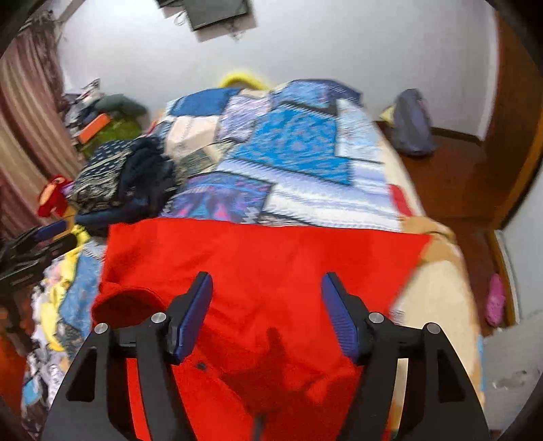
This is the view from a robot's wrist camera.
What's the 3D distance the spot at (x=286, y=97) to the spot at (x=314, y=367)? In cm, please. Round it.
They're about 64 centimeters apart.
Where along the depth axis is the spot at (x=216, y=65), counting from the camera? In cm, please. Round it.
I'd say 113 centimeters.
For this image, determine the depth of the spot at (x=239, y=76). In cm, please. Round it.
About 118 centimeters from the camera.
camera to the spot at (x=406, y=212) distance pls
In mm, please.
Its depth is about 355 millimeters.
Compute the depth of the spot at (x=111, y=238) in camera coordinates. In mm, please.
278 millimeters or so.
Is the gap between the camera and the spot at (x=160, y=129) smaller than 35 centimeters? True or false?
false
